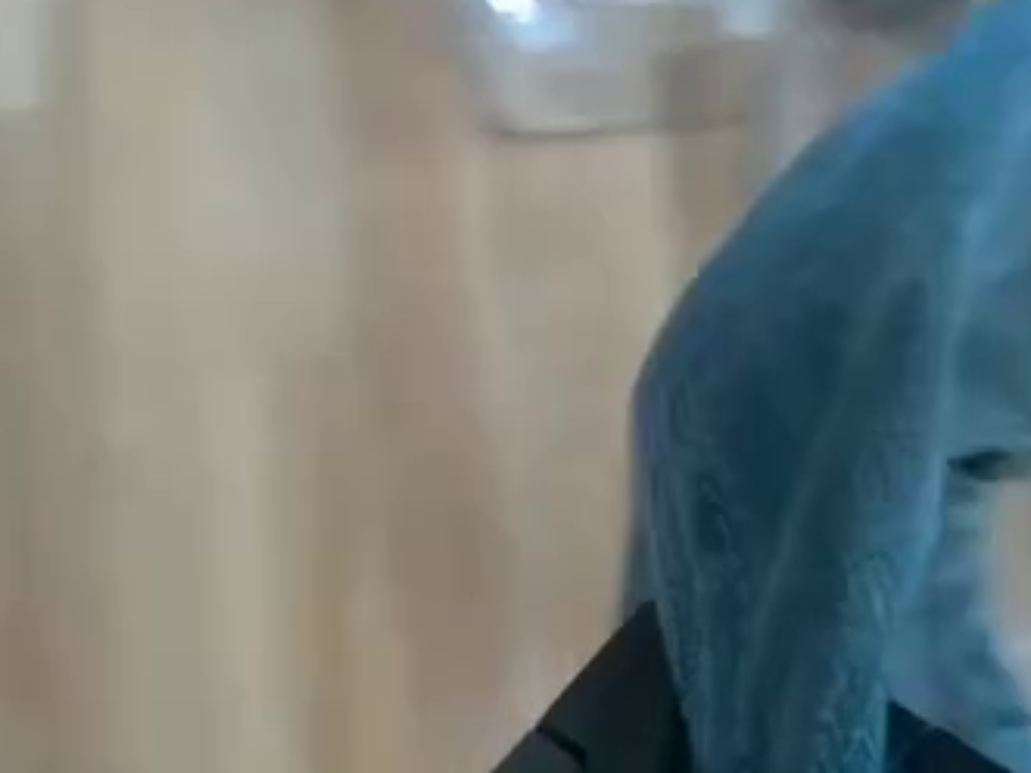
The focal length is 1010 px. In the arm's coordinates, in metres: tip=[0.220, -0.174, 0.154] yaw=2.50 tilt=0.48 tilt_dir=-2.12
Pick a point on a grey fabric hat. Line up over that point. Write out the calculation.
Grey fabric hat: pixel (848, 531)
Where the gripper would land: (682, 609)
Gap right in the image ≈ 0.008 m
Gap up in the image ≈ 0.008 m
Image right, in the arm's axes = (cos(yaw), sin(yaw)) = (cos(2.50), sin(2.50)) = (-0.801, 0.598)
Image up, in the arm's axes = (-sin(yaw), cos(yaw)) = (-0.598, -0.801)
Move = gap right × image right + gap up × image up = 0.008 × (-0.801, 0.598) + 0.008 × (-0.598, -0.801) = (-0.011, -0.002) m
Goal = tip + move = (0.220, -0.174) + (-0.011, -0.002) = (0.209, -0.176) m
Length of the move = √((-0.011)² + (-0.002)²) = 0.011 m
Lined up before the move (within 0.02 m)? 0.011 < 0.02, so yes
